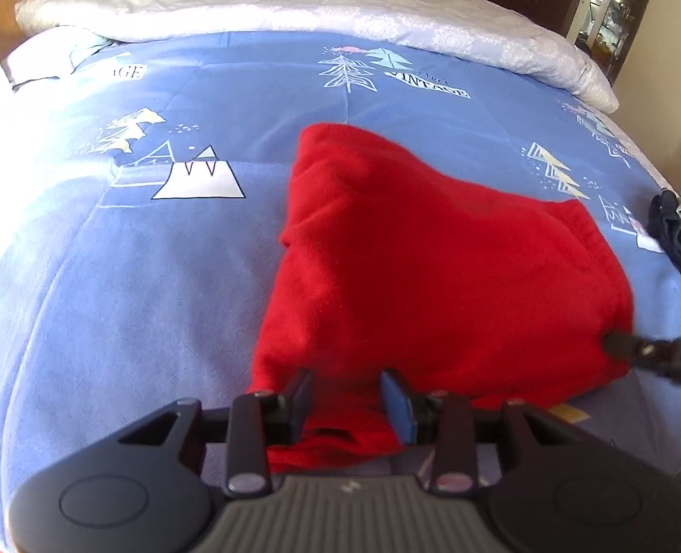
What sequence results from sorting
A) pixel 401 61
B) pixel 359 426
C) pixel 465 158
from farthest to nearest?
pixel 401 61
pixel 465 158
pixel 359 426

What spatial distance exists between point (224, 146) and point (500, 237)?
293 mm

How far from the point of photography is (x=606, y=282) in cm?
17.8

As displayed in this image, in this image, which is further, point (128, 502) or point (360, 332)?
point (360, 332)

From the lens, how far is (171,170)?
0.312 meters

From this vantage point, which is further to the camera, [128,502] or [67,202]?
[67,202]

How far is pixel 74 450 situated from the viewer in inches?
5.59

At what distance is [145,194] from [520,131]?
0.549m

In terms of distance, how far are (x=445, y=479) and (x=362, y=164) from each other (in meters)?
0.171

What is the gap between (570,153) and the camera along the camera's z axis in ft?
1.607

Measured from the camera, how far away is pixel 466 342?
0.535ft

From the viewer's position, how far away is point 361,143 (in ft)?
0.689

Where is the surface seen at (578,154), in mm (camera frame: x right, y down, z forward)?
(424, -227, 497)

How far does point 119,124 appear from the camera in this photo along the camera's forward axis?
1.217ft

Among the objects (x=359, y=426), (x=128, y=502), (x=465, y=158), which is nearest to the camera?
(x=128, y=502)

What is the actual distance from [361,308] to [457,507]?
11.6 centimetres

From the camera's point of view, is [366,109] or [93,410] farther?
[366,109]

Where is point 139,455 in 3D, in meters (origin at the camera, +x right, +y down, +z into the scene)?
(-0.045, 0.039, 0.061)

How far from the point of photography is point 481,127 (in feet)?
1.536

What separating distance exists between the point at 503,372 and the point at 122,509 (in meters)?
0.169

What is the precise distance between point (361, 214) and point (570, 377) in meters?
0.153

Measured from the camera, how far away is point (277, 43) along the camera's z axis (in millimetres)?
608

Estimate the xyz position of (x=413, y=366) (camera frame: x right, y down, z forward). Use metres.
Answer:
(0.035, 0.042, 0.159)
